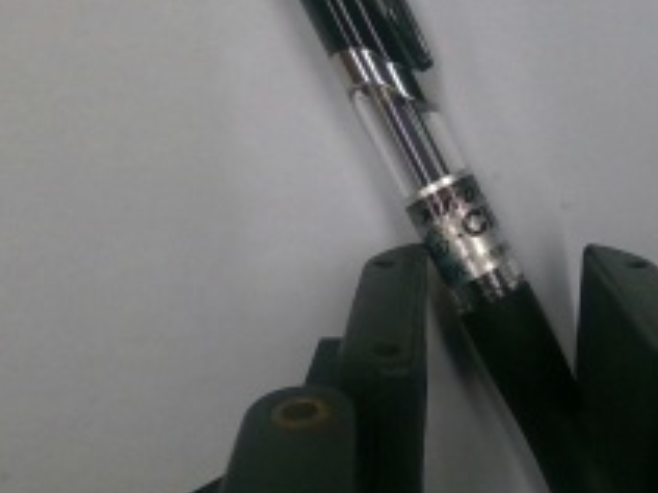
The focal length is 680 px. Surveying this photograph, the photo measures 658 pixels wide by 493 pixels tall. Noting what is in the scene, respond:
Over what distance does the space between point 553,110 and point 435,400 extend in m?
0.05

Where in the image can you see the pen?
(394,88)

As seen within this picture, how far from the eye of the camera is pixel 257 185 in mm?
112

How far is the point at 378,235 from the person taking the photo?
0.362ft

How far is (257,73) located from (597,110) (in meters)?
0.06

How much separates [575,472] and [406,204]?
0.154 ft

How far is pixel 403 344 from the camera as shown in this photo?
0.237 ft

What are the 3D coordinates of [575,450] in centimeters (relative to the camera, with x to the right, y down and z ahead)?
(3.2, 2.6, 8.4)

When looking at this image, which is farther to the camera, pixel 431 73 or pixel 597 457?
pixel 431 73

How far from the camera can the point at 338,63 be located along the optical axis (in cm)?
10.7

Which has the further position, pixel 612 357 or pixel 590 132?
pixel 590 132

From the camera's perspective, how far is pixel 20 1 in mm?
115

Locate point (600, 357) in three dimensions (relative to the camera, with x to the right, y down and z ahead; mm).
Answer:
(33, 13, 78)

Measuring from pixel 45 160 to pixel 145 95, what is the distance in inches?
0.73

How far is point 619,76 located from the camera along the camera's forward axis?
10.8cm

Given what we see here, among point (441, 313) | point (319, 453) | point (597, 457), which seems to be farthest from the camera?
point (441, 313)

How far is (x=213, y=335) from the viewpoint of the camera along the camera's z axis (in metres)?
0.11

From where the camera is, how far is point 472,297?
0.09 m
